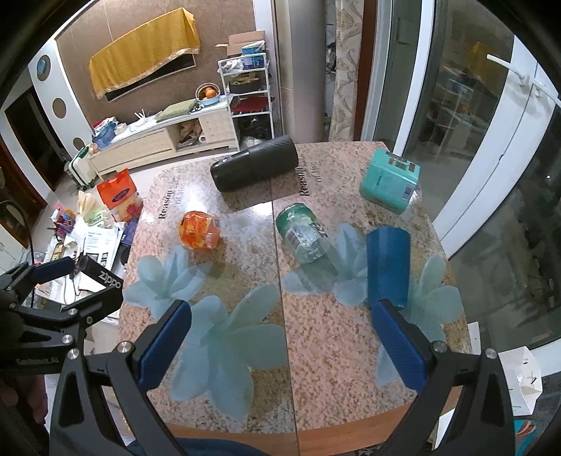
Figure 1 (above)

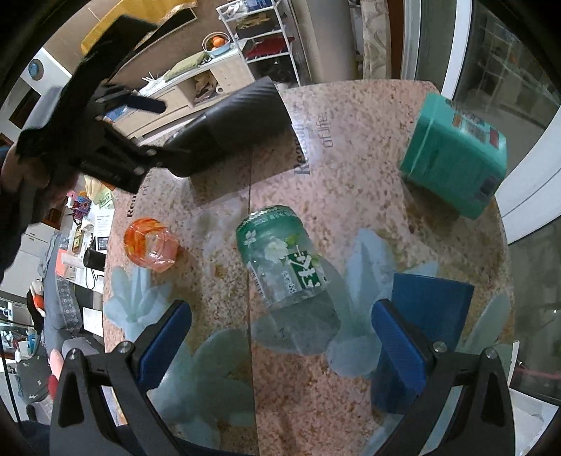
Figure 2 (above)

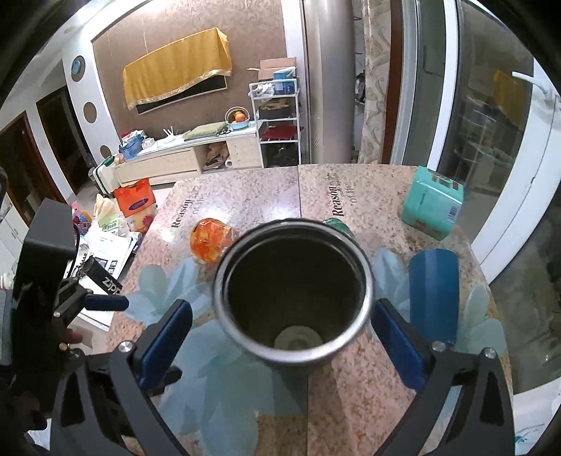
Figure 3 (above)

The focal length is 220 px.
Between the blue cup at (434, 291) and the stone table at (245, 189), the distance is 0.386 m.
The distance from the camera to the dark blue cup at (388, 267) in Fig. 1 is 0.268 m.
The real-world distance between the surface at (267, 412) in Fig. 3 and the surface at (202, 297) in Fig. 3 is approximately 0.177 m.
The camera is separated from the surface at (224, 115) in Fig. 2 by 0.213 m.
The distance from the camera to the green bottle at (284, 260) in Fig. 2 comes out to 0.157 m.
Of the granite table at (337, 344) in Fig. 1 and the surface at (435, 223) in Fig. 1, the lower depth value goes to the granite table at (337, 344) in Fig. 1.
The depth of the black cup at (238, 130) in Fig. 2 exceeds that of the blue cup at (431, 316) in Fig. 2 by 0.111 m.
